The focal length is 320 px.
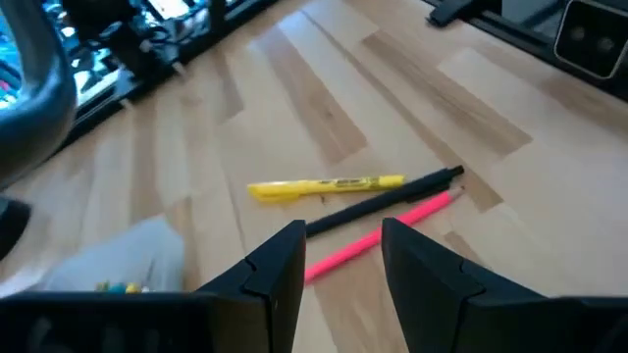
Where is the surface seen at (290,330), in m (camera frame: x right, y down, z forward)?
(-0.006, 0.038, 0.080)

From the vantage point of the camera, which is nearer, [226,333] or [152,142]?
[226,333]

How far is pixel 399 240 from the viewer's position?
0.087 m

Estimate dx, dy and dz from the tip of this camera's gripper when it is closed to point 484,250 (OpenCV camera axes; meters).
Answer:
(0.088, 0.022, 0.075)

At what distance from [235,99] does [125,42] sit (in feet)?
0.758

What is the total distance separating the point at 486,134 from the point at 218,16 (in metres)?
0.449

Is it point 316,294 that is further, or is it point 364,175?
point 364,175

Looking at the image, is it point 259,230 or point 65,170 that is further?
point 65,170

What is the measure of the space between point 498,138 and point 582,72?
0.069 m

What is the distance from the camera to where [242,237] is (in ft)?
0.874

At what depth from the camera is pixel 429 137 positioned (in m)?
0.244

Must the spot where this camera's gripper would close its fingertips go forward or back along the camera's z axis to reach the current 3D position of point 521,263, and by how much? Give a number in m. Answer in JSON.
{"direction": "forward", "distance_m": 0.063}

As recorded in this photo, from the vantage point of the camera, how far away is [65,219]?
1.343ft

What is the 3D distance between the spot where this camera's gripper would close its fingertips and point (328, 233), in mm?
126

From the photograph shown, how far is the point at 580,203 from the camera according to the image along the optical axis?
0.581ft

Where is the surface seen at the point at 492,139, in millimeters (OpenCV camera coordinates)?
(123, -28, 222)

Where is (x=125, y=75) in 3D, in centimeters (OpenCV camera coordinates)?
(-33.3, -18.3, 55.0)

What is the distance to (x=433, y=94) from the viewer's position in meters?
0.267

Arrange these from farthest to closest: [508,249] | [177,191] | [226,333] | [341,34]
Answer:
1. [341,34]
2. [177,191]
3. [508,249]
4. [226,333]

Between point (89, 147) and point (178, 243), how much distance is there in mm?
349

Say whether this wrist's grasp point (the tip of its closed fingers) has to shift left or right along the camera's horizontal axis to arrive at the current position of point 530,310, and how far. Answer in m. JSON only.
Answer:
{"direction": "right", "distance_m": 0.019}

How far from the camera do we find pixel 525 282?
16.7cm

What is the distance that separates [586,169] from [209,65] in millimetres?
474

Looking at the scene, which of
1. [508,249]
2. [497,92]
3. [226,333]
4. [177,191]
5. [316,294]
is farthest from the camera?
[177,191]

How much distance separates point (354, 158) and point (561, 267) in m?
0.153

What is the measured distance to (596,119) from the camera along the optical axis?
199mm

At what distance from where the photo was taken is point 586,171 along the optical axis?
0.185 m
